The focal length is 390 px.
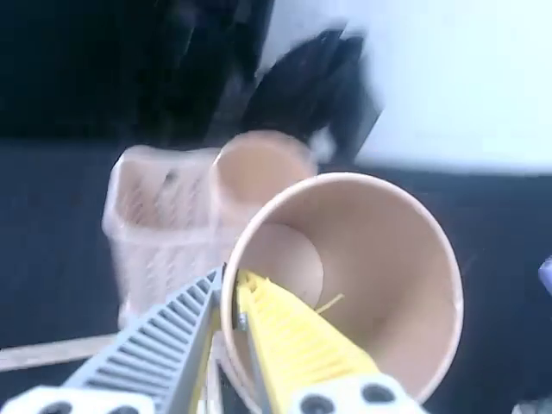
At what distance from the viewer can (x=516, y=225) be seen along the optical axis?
598 millimetres

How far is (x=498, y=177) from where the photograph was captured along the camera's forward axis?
2.182 feet

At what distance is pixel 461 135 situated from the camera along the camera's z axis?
2.771 ft

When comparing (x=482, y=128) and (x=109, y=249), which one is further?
(x=482, y=128)

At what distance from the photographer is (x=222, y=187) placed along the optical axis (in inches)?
13.24

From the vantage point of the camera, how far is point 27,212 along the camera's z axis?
0.439 m

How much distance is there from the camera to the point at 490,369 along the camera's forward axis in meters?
0.436

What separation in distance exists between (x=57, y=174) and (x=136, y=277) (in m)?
0.235

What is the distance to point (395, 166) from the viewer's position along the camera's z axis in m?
0.628

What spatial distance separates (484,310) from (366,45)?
0.716 meters

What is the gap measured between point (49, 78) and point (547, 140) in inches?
35.86

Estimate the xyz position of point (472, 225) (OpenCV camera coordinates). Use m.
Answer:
(0.302, 0.035, 0.577)

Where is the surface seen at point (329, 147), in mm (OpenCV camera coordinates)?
(196, -165, 1198)

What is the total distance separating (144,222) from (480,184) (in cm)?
55.0

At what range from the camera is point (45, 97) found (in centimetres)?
67.5

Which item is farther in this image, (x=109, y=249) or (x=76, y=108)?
(x=76, y=108)

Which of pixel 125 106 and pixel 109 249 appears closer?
pixel 109 249
